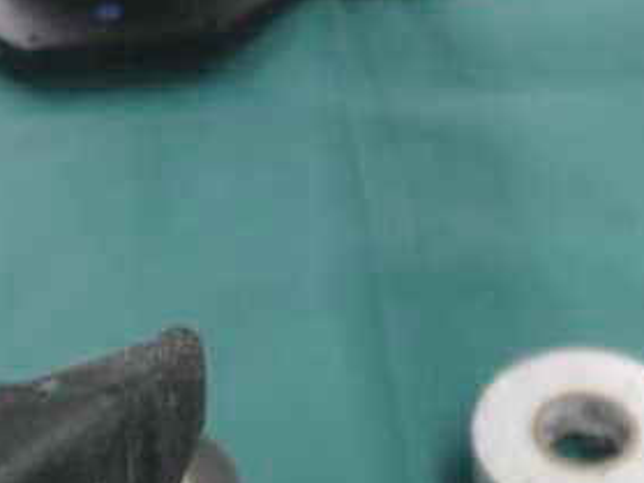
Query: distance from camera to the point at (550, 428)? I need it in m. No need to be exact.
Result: 0.50 meters
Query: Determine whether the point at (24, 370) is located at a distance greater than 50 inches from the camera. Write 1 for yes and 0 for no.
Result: 0
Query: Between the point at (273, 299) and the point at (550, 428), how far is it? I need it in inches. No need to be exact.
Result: 5 inches
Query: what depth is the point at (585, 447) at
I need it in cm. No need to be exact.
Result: 50 centimeters
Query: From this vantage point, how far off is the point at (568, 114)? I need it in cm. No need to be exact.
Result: 65 centimeters
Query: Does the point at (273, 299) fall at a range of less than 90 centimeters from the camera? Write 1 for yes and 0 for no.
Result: 1
